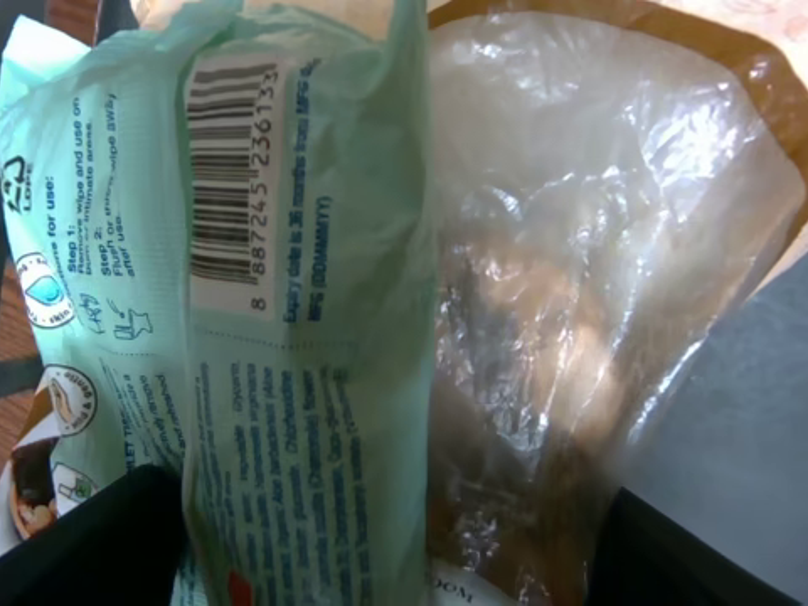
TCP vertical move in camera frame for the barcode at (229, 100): up
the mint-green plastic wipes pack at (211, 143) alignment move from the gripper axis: left by 0.02 m, up by 0.06 m
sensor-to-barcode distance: 0.07 m
